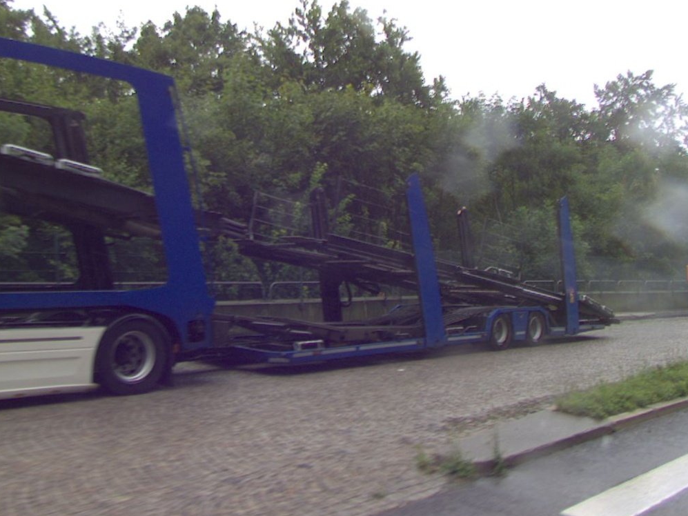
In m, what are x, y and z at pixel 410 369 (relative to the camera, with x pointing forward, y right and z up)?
(10.83, 1.00, -1.66)

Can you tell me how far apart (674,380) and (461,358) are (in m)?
4.33

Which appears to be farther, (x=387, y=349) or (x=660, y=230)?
(x=660, y=230)

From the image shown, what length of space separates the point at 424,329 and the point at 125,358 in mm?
5886

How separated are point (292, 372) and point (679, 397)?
4827mm

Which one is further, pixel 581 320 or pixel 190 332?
pixel 581 320

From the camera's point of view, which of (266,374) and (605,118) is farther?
(605,118)

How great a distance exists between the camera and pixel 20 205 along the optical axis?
30.5 feet

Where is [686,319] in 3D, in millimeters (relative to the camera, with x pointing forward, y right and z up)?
(24846, 11396, -2012)

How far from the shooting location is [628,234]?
36376 mm

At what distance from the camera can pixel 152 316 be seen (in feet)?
30.1

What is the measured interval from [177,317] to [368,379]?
9.54 feet

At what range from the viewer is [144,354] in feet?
27.6

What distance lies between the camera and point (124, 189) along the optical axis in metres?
8.10

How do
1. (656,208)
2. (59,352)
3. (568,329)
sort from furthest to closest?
(656,208) > (568,329) > (59,352)

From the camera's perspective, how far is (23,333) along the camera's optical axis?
7.05 metres

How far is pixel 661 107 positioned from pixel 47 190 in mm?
52409

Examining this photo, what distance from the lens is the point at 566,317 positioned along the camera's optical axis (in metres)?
16.4

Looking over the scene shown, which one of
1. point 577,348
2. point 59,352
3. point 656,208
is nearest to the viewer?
point 59,352

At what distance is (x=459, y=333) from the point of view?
12.9m

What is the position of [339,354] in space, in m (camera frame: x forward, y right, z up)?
(10.64, -0.09, -1.44)

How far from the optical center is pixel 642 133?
51.3 meters

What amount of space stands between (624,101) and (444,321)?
43.0 metres
